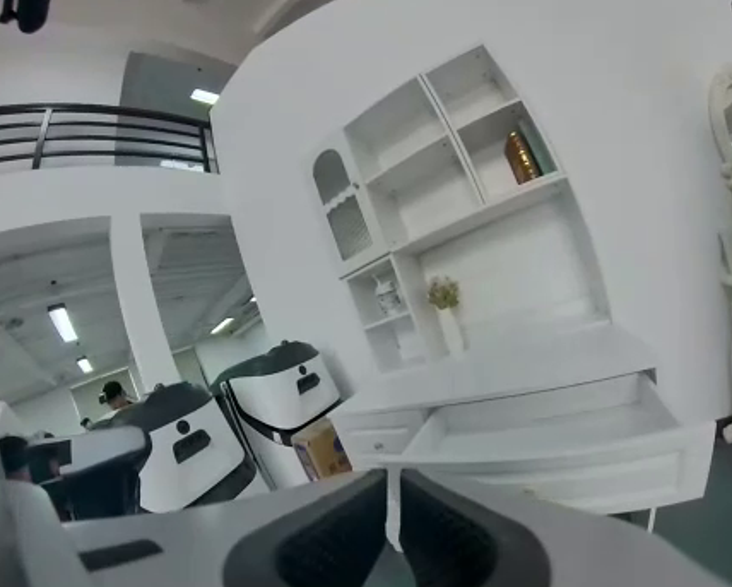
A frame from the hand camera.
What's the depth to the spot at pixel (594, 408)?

In camera coordinates, the spot at pixel (594, 408) has a depth of 44.6 centimetres.

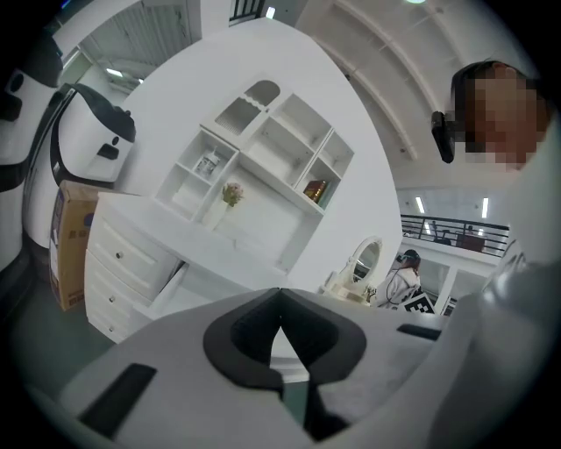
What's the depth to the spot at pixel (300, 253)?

In camera coordinates, the spot at pixel (300, 253) has a depth of 90.8 centimetres.

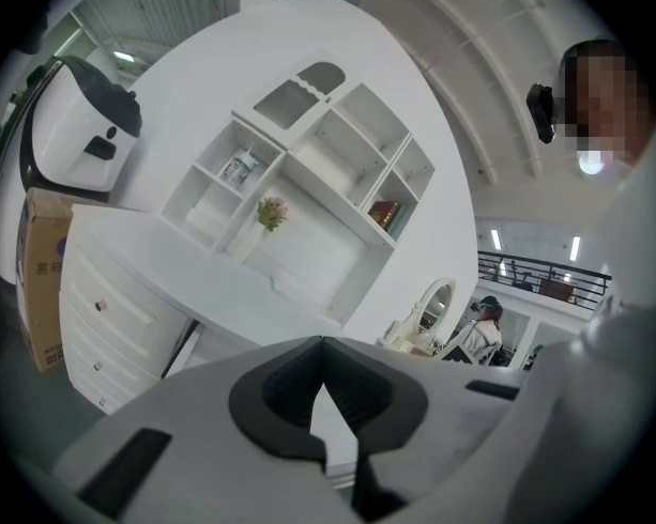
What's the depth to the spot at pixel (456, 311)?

In camera coordinates, the spot at pixel (456, 311) has a depth of 168.6 centimetres.

